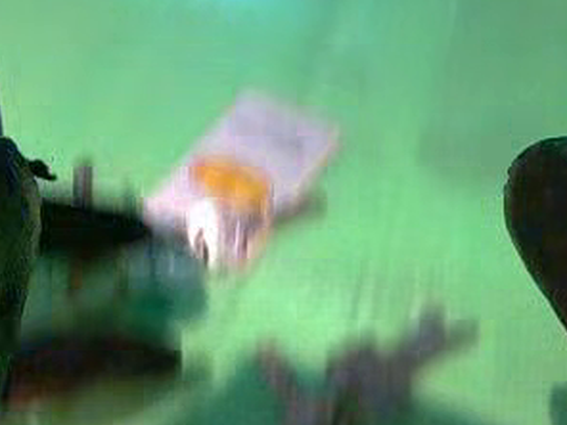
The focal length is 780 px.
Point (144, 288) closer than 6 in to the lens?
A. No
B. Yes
A
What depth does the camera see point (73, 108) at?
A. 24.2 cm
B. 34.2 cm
B
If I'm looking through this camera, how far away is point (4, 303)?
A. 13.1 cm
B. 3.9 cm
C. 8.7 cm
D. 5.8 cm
C
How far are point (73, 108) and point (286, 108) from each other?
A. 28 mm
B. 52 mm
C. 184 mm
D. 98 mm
D
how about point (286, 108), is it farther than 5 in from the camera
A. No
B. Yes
B
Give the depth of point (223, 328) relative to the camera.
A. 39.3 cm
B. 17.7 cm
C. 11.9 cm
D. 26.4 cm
D
